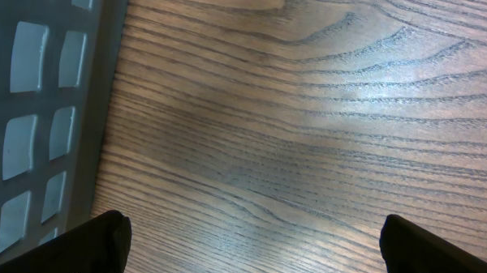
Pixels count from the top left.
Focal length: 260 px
**What three-part shift, in the hand's frame, reaches the grey basket near (57, 23)?**
3.0 inches left; 2.6 inches up; 1.7 inches forward

